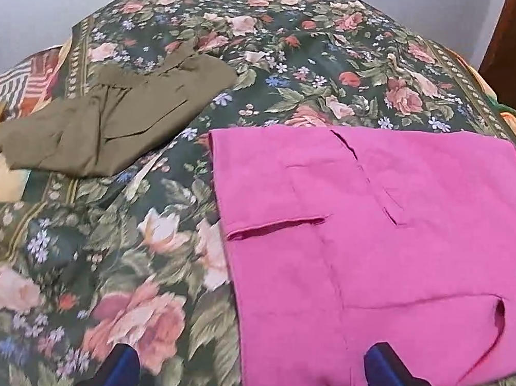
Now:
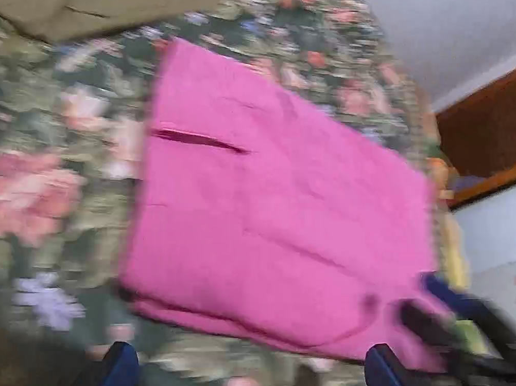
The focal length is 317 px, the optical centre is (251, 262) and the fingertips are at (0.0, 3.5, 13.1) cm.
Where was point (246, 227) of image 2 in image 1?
[346, 304]
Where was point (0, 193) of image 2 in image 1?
[113, 333]
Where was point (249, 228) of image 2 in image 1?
[349, 303]
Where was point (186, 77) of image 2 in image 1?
[234, 167]
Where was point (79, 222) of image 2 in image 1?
[193, 338]
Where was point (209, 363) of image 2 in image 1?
out of view
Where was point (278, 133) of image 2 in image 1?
[344, 179]
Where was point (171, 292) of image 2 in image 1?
out of view
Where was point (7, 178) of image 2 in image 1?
[115, 318]
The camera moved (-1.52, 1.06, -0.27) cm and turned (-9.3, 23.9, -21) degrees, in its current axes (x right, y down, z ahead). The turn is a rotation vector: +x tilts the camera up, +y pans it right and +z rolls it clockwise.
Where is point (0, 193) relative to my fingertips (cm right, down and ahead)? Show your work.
In image 1: (113, 333)
Lens distortion: too large to triangulate
Depth ≈ 11.5 cm
Right of the camera ≈ -12.2 cm
Down from the camera ≈ -3.4 cm
Offset = (right, down, depth) - fingertips = (-12.2, -3.4, 11.5) - (0.0, 3.5, 13.1) = (-12.2, -6.9, -1.6) cm
Would closing now pinch that exact spot? no
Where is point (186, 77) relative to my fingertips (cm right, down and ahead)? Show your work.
In image 1: (234, 167)
Lens distortion: too large to triangulate
Depth ≈ 16.7 cm
Right of the camera ≈ -4.0 cm
Down from the camera ≈ -11.4 cm
Offset = (right, down, depth) - fingertips = (-4.0, -11.4, 16.7) - (0.0, 3.5, 13.1) = (-4.0, -14.9, 3.6) cm
Would closing now pinch that exact spot? no
